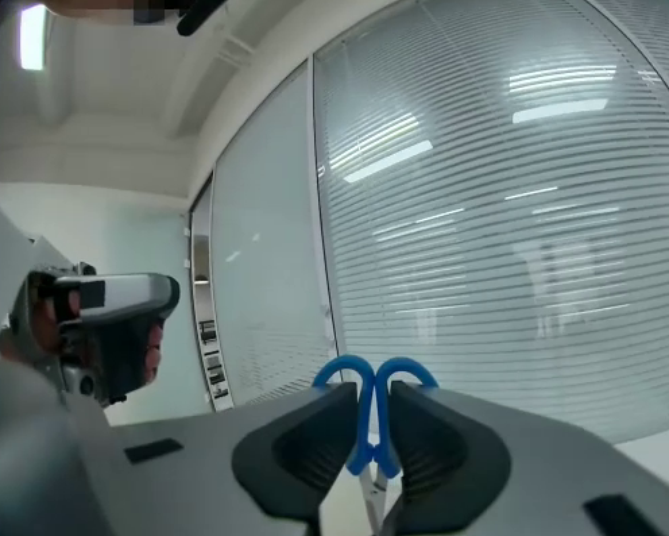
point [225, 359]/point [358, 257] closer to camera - point [358, 257]
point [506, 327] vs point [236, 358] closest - point [506, 327]
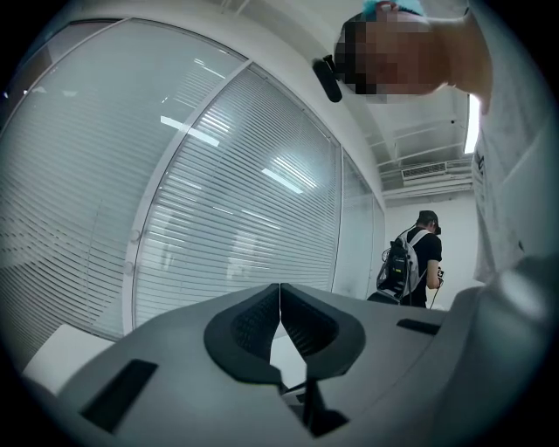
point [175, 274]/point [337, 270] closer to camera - point [175, 274]
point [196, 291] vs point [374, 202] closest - point [196, 291]
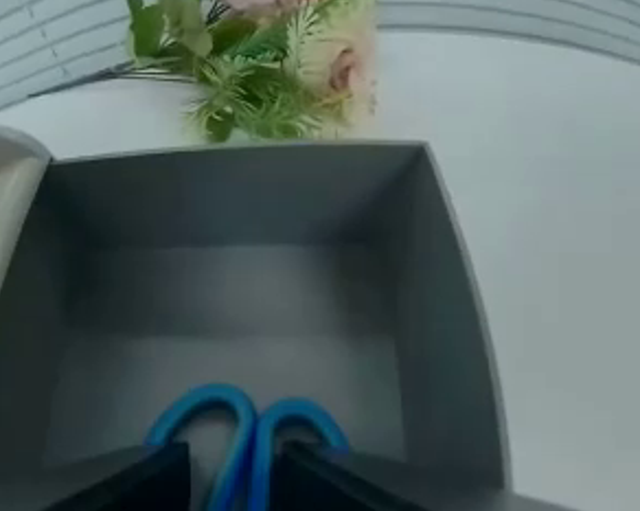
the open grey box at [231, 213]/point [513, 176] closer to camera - the open grey box at [231, 213]
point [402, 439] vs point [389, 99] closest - point [402, 439]
